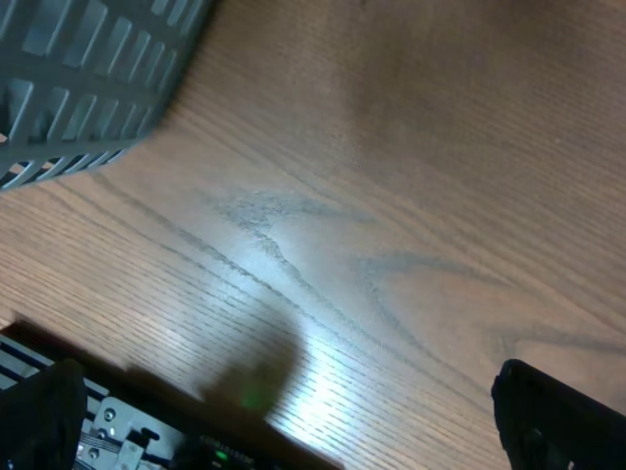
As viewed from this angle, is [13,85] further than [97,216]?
No

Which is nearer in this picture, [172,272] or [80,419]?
[80,419]

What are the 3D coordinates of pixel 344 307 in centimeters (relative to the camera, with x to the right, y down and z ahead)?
(2.3, 5.3, 31.5)

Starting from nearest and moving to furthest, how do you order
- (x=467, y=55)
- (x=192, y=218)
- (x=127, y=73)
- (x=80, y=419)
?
(x=80, y=419), (x=127, y=73), (x=467, y=55), (x=192, y=218)

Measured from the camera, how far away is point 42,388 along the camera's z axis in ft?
0.257

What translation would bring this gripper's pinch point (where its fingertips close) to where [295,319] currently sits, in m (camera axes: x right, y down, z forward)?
(-0.006, 0.029, 0.224)

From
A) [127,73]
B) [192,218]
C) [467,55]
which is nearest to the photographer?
[127,73]

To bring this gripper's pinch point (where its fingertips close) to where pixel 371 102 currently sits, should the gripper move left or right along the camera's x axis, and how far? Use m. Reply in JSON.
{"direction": "right", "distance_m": 0.046}

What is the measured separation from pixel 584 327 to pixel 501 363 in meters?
0.061

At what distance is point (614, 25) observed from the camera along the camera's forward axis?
0.275 metres

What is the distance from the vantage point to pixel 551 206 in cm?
29.5

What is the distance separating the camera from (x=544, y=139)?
28.8 cm

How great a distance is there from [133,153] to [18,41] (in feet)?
0.577

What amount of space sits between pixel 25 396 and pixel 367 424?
29.7cm

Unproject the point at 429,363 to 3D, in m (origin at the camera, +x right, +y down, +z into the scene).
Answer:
(0.086, 0.095, 0.319)

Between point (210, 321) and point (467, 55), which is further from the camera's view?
point (210, 321)

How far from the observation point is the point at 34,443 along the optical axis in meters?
0.079

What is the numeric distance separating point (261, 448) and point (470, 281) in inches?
8.25

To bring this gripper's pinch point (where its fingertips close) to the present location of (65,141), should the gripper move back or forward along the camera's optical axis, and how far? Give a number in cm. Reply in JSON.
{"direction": "forward", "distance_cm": 10.2}

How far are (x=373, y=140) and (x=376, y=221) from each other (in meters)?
0.056

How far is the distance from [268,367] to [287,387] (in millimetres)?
22

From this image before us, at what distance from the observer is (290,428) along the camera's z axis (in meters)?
0.335

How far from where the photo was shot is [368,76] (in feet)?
0.942

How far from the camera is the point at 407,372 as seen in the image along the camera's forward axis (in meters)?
0.321

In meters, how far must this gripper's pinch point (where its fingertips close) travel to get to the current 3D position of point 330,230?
0.216

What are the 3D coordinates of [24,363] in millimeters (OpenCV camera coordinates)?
(-230, 102, 319)

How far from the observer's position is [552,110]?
11.21 inches
